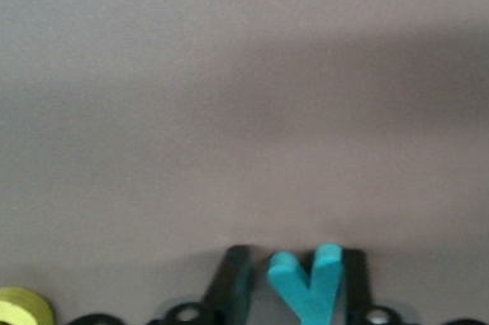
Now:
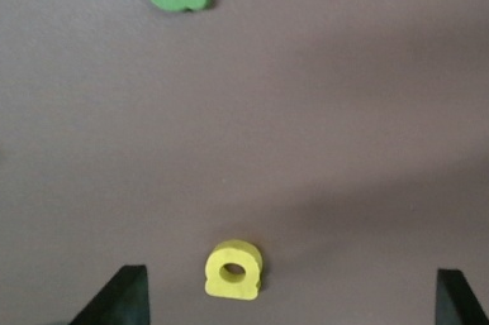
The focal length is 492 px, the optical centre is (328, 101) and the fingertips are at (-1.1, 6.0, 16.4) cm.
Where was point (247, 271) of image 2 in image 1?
out of view
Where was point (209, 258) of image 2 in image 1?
out of view
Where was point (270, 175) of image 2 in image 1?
[78, 212]
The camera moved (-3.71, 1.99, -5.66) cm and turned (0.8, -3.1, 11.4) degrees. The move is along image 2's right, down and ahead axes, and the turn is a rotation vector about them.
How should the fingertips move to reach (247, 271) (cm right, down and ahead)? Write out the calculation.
In image 1: out of view, so can't triangulate
Depth by eye ≈ 21.7 cm
Right of the camera = (x - centre x) · depth / focal length = (247 - 328) · 21.7 / 492 = -3.6 cm
Down from the camera = (y - centre y) · depth / focal length = (271 - 101) · 21.7 / 492 = 7.5 cm
From the fingertips = (right, down, depth) - fingertips = (-3.6, 7.5, 21.7) - (-1.1, 6.0, 16.4) = (-2.5, 1.5, 5.3) cm
Between the fingers? no
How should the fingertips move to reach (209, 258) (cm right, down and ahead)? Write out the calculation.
In image 1: out of view, so can't triangulate
Depth by eye ≈ 21.7 cm
Right of the camera = (x - centre x) · depth / focal length = (209 - 328) · 21.7 / 492 = -5.2 cm
Down from the camera = (y - centre y) · depth / focal length = (258 - 101) · 21.7 / 492 = 6.9 cm
From the fingertips = (right, down, depth) - fingertips = (-5.2, 6.9, 21.7) - (-1.1, 6.0, 16.4) = (-4.1, 0.9, 5.3) cm
Between the fingers? no
